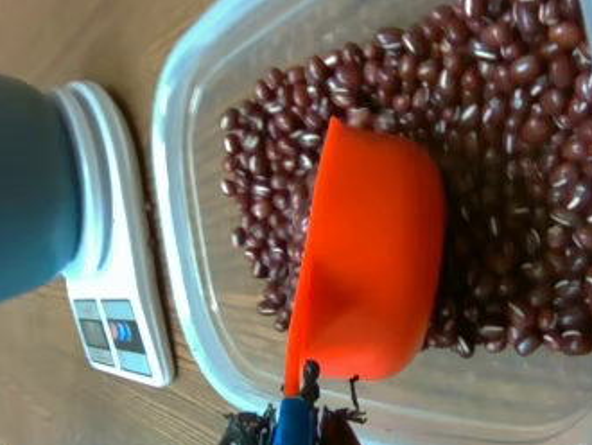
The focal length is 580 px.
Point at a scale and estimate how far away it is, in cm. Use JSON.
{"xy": [112, 291], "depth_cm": 40.9}
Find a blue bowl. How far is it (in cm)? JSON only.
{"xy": [4, 153], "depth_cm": 33.8}
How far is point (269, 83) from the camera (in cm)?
18.2
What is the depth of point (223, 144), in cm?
20.1
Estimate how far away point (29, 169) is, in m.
0.348
